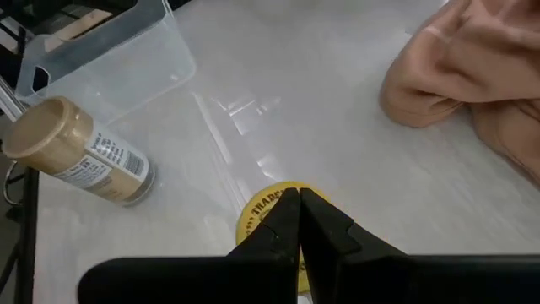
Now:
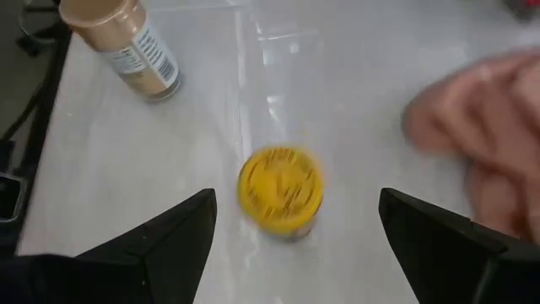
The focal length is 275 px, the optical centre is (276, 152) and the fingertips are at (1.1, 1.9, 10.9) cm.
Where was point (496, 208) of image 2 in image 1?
[526, 140]
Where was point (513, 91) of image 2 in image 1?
[469, 29]
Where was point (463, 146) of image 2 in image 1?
[453, 97]
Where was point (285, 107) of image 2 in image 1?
[276, 161]
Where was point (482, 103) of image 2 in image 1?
[447, 54]
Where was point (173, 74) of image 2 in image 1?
[144, 166]
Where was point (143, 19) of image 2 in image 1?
[91, 125]
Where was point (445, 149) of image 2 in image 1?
[438, 110]
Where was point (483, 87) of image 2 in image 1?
[439, 40]
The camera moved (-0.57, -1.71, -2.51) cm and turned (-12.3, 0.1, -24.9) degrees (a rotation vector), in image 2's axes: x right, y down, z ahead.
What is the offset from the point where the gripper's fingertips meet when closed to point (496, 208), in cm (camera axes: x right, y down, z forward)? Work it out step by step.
Match in image 1: (526, 140)
Lens distortion: small
Without the rotation = (526, 140) rotated by (12.3, -0.1, 24.9) degrees = (517, 189)
Disparity in x = 517 - 496 = 21 px
Pixels from centre = 517 - 276 = 241 px
Depth = (focal length × move right - pixels from centre × move ahead) / disparity = (275 × (-0.57) - 241 × (-2.51)) / 21 = (-156.75 - (-604.91)) / 21 = 448.16 / 21 = 21.3 cm
Right of the camera ≈ 17.3 cm
Down from the camera ≈ 4.3 cm
From the fingertips = (right, down, depth) - fingertips = (17.3, 4.3, 21.3) - (1.1, 1.9, 10.9) = (16.2, 2.4, 10.4) cm
If I closed now, would that point be between the fingertips? no
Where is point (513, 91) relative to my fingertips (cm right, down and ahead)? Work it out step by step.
Match in image 1: (469, 29)
Lens distortion: small
Without the rotation = (469, 29) rotated by (12.3, -0.1, 24.9) degrees = (536, 59)
Disparity in y = 59 - 91 = -32 px
Pixels from centre = 59 - 152 = -93 px
Depth = (focal length × move down - pixels from centre × move ahead) / disparity = (275 × (-1.71) - (-93) × (-2.51)) / (-32) = (-470.25 - 233.43) / (-32) = -703.68 / (-32) = 22.0 cm
Right of the camera ≈ 19.3 cm
Down from the camera ≈ -5.0 cm
From the fingertips = (right, down, depth) - fingertips = (19.3, -5.0, 22.0) - (1.1, 1.9, 10.9) = (18.2, -6.9, 11.1) cm
If I closed now, would that point be between the fingertips? no
